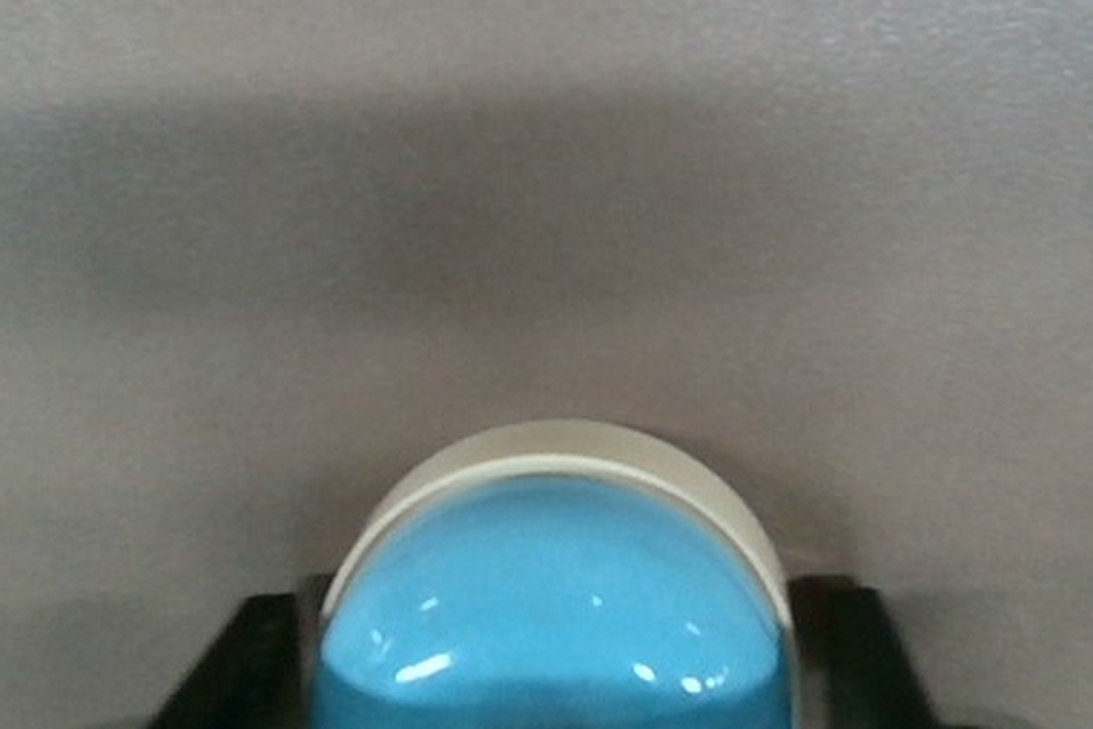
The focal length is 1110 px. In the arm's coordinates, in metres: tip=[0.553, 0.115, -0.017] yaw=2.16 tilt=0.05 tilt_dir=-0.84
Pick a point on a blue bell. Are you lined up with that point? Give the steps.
Blue bell: pixel (552, 667)
Spot straight below the gripper: (561, 629)
Gap right in the picture ≈ 0.004 m
Gap up in the picture ≈ 0.019 m, ignoring height (the point only appears below the landing spot because of the viewpoint)
Picture right, in the arm's axes = (cos(yaw), sin(yaw)) = (cos(2.16), sin(2.16)) = (-0.556, 0.831)
Picture up, in the arm's axes = (-sin(yaw), cos(yaw)) = (-0.831, -0.556)
Move = gap right × picture right + gap up × picture up = 0.004 × (-0.556, 0.831) + 0.019 × (-0.831, -0.556) = (-0.018, -0.007) m
Target = tip + move = (0.553, 0.115) + (-0.018, -0.007) = (0.535, 0.108) m
Length of the move = √((-0.018)² + (-0.007)²) = 0.019 m
Lined up (within 0.02 m)? 0.019 < 0.02, so yes
